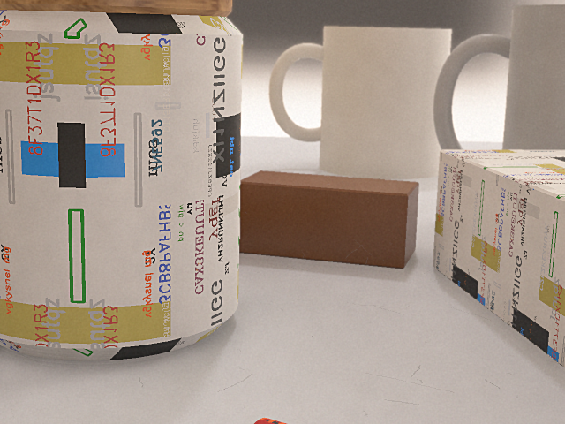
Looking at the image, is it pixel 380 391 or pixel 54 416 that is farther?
pixel 380 391

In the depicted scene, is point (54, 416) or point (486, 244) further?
point (486, 244)

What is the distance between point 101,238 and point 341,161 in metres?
0.363

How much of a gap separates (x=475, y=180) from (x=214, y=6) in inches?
4.79

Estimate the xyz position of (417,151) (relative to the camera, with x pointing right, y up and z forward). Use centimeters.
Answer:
(8.9, 4.0, 58.6)

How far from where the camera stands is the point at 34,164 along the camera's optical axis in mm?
242

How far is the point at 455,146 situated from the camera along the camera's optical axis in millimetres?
463

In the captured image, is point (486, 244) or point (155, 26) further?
point (486, 244)

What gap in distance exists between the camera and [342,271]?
0.361 m

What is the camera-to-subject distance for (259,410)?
0.750 feet

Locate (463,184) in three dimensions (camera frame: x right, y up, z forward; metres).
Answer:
(0.068, 0.010, 0.335)

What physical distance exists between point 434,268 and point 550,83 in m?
0.111

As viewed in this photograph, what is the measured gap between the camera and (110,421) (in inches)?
8.65

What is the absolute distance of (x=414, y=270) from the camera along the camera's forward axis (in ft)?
1.197

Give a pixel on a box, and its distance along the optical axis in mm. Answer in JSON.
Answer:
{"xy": [328, 218], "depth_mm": 371}

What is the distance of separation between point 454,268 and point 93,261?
0.155 m

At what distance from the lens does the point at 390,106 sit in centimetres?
57.5

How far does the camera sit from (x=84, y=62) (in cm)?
23.5
